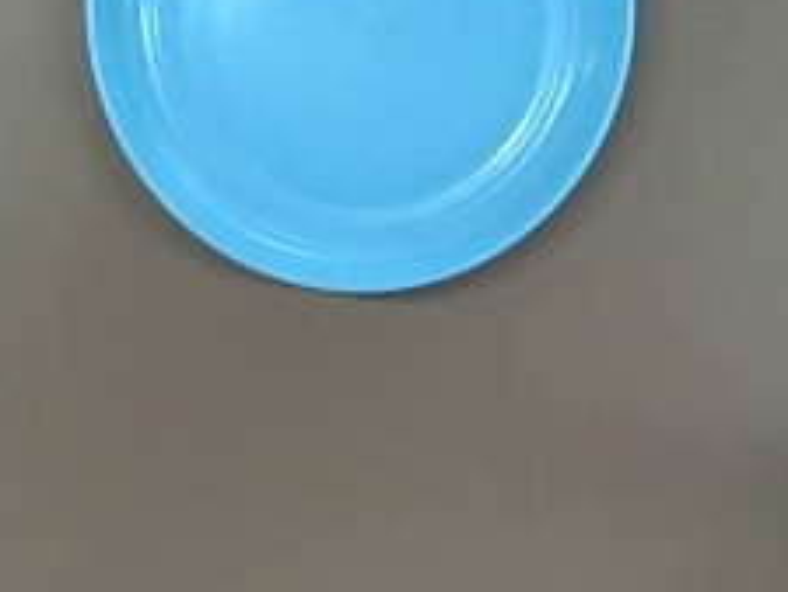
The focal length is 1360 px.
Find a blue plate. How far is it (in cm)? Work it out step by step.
Position in the image: (358, 5)
Edge pixels: (85, 5), (635, 5)
Apparent size = 635 − 85 = 550 px
True size ≈ 20.3 cm
Distance from the camera = focal length × true size ÷ apparent size = 1360 × 20.3 ÷ 550 = 50.2 cm
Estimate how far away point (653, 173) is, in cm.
52.7
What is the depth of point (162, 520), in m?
0.57
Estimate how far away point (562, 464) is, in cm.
55.6
